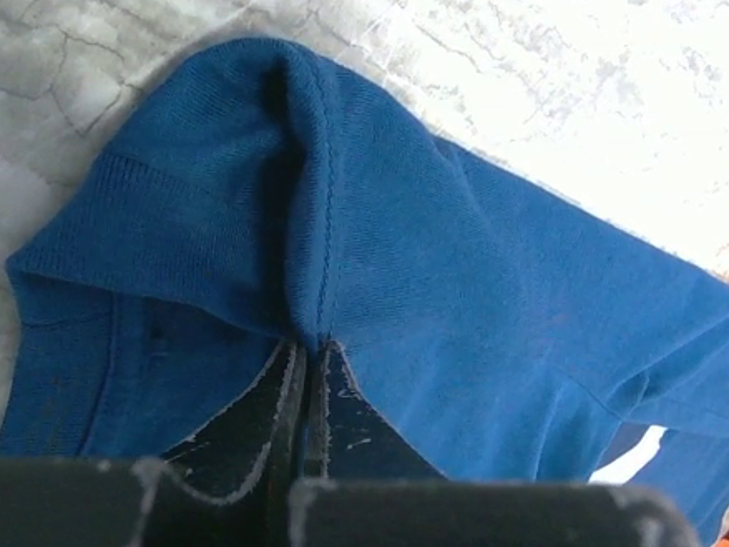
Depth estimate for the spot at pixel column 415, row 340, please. about 0.189 metres
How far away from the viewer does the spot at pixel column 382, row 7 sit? about 0.143 metres
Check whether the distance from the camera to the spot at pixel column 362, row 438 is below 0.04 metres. no
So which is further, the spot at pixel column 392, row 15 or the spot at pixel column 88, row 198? the spot at pixel column 392, row 15
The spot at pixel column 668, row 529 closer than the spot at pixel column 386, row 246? yes
